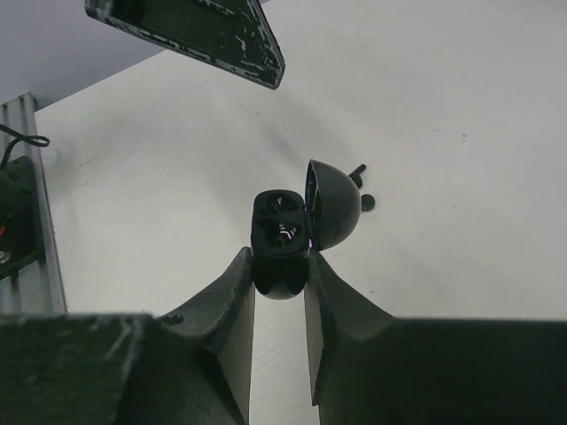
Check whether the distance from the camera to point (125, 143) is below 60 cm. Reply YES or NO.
YES
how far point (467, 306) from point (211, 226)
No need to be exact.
Estimated: 23 cm.
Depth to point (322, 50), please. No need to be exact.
Point (322, 50) sits about 49 cm away.
